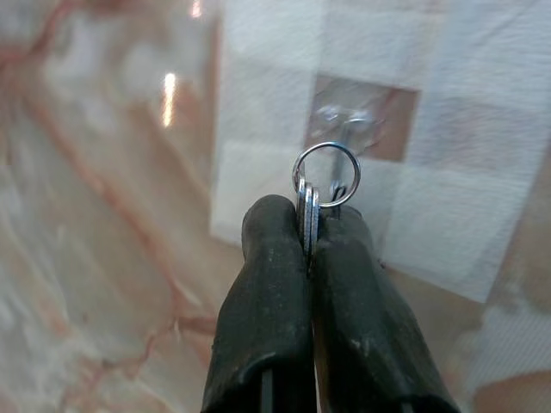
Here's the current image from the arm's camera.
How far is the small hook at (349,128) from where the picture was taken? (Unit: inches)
3.9 inches
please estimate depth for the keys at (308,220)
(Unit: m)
0.098 metres
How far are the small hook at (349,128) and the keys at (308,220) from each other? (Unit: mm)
29 millimetres
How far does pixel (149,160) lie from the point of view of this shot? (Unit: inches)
5.2 inches
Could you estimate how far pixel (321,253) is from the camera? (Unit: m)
0.080 metres
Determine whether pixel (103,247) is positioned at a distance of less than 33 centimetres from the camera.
yes
